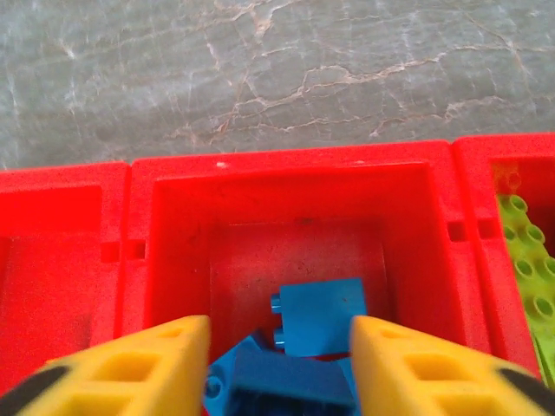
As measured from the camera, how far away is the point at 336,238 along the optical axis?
192mm

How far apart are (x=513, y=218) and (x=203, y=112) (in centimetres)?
18.3

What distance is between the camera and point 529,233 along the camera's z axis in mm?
151

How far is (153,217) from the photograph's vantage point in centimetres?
12.2

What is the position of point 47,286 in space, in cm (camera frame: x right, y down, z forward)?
(-13.4, 4.7, 19.2)

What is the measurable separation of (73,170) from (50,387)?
9.3cm

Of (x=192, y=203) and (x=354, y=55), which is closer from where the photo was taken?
(x=192, y=203)

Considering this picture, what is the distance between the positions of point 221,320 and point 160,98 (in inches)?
5.83

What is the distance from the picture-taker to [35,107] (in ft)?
0.75

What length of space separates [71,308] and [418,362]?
19.0 centimetres

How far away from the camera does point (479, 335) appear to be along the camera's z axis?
0.347 feet

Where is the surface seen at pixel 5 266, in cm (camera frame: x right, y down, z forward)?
(-16.0, 3.6, 19.6)

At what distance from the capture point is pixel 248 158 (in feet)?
0.41

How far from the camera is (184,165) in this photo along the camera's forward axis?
125 millimetres

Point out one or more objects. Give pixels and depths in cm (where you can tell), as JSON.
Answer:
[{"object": "lime green brick", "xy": [525, 251], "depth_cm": 14.5}, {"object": "blue brick", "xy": [286, 377]}]

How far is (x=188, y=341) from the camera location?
7.6cm

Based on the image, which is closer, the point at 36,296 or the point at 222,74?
the point at 36,296

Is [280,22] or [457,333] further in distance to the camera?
[280,22]
